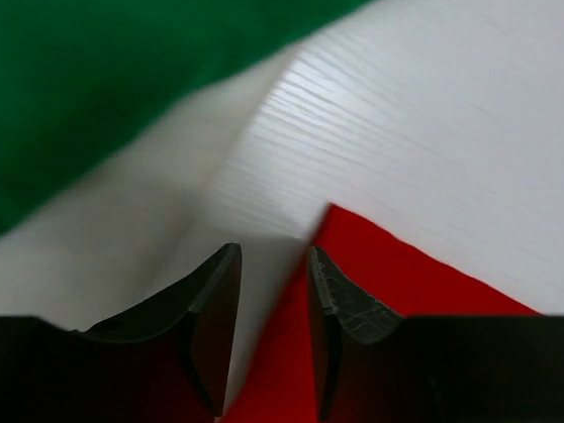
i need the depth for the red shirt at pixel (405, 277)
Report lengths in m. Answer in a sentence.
From the lens, the red shirt at pixel (405, 277) is about 0.176 m away.

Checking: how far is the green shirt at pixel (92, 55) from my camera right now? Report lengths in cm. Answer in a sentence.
The camera sees the green shirt at pixel (92, 55) at a depth of 11.1 cm.

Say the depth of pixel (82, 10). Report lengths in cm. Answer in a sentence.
From where the picture was taken, pixel (82, 10) is about 10.9 cm away.

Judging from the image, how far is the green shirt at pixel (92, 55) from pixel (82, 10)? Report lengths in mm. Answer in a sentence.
A straight line from the green shirt at pixel (92, 55) to pixel (82, 10) would be 12 mm long.

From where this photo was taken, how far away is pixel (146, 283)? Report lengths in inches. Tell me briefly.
The depth of pixel (146, 283) is 5.6 in.

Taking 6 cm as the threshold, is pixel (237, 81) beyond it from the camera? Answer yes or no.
yes

